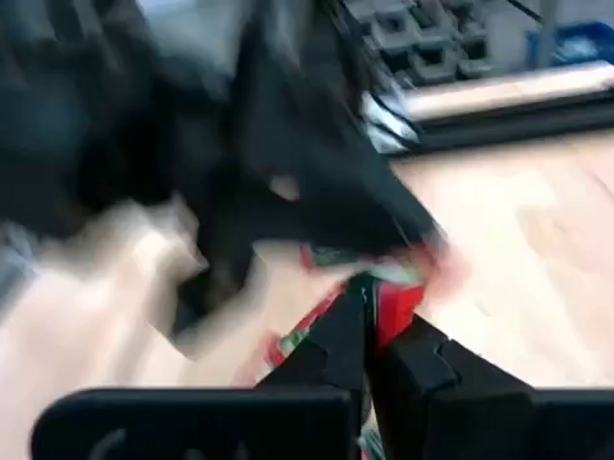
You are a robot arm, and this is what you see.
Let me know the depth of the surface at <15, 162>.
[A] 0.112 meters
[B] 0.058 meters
[A]
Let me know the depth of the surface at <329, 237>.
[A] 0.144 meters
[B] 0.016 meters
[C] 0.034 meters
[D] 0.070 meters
[A]
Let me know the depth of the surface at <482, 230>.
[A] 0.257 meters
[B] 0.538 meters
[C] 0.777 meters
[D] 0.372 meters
[D]
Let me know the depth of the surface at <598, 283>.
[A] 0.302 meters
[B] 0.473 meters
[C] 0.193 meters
[A]
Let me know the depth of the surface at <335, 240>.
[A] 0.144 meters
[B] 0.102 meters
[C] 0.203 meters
[A]
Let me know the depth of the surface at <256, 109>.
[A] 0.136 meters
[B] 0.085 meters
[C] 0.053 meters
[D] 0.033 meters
[A]
